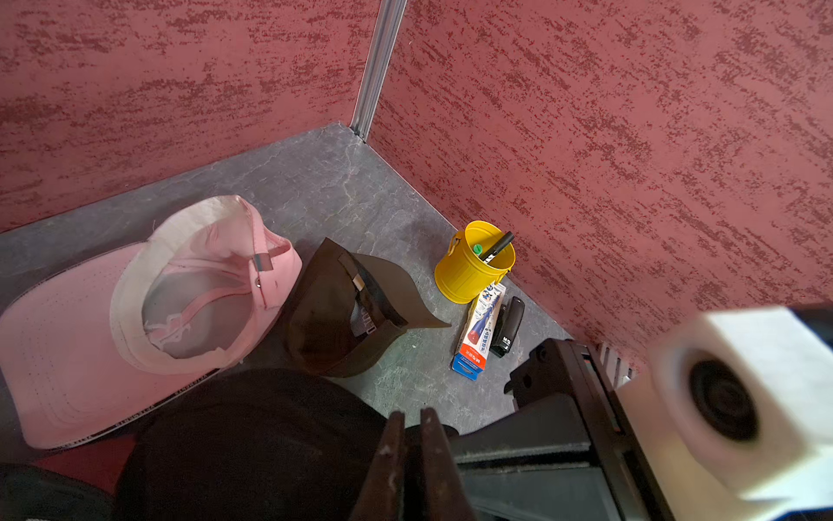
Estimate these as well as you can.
### Side offset from my fingertips to the pink cap? In cm, please.
30.6 centimetres left

### How much farther forward along the approach axis is the pink cap than the fingertips? In cm, please.
approx. 20.7 centimetres

